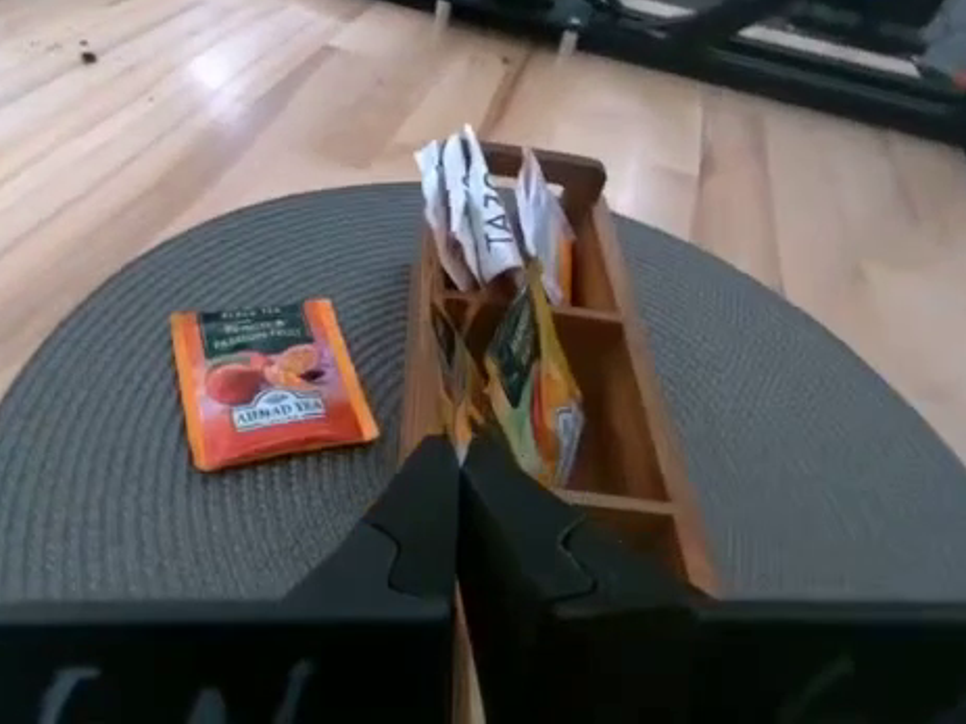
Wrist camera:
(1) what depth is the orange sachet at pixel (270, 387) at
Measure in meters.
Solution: 0.249 meters.
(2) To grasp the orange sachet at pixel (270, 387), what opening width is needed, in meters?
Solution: 0.063 meters.
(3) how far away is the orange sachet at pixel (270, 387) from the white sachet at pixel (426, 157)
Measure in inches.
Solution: 4.1 inches.
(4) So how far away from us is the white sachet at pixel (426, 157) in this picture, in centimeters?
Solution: 25.9 centimeters.
